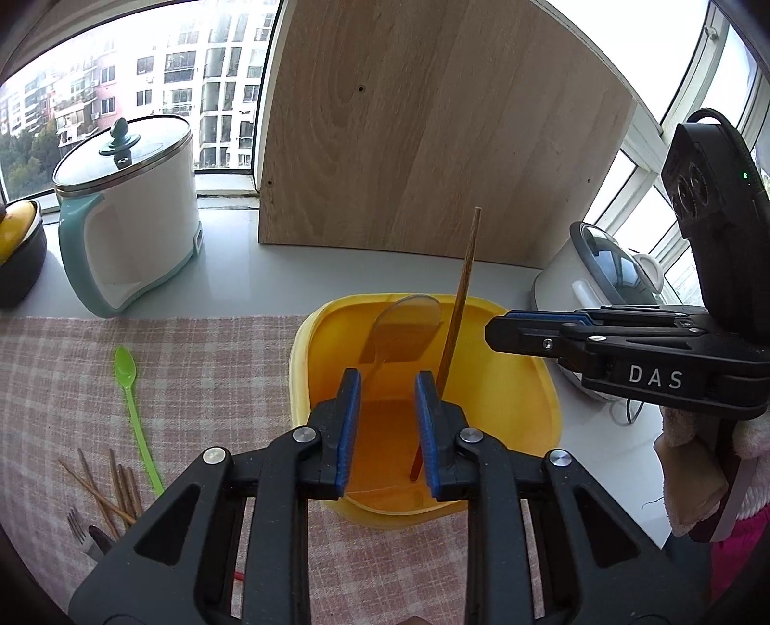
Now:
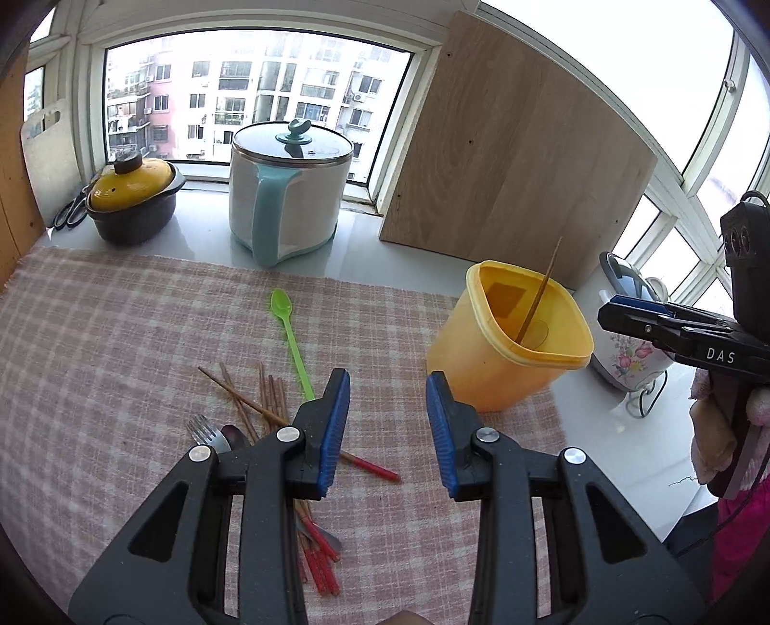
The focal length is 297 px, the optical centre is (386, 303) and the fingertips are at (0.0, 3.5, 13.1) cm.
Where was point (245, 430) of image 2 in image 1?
[108, 531]
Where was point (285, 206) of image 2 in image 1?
[92, 244]
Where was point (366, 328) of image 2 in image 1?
[223, 387]
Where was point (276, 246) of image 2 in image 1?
[100, 294]
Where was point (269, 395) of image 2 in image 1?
[123, 488]
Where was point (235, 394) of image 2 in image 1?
[91, 489]
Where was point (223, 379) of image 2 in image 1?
[82, 469]
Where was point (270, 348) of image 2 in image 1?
[117, 428]
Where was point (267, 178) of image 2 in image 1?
[69, 216]
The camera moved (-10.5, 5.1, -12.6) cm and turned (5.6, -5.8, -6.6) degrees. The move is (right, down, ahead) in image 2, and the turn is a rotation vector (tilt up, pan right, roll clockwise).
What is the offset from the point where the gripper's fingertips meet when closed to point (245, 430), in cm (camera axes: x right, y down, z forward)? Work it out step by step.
Match in image 1: (108, 531)
Lens distortion: too large to triangulate
Estimated depth ≈ 23.3 cm
Right of the camera ≈ -13.0 cm
Down from the camera ≈ 11.7 cm
From the fingertips = (right, down, depth) - fingertips = (-13.0, 11.7, 23.3) - (0.0, 3.5, 13.1) = (-13.0, 8.2, 10.2) cm
Between the fingers? no
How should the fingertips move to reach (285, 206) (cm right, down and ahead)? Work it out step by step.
Match in image 1: (92, 244)
Lens distortion: too large to triangulate
Estimated depth ≈ 31.7 cm
Right of the camera ≈ -11.7 cm
Down from the camera ≈ -11.2 cm
From the fingertips = (right, down, depth) - fingertips = (-11.7, -11.2, 31.7) - (0.0, 3.5, 13.1) = (-11.7, -14.7, 18.6) cm
Between the fingers? no
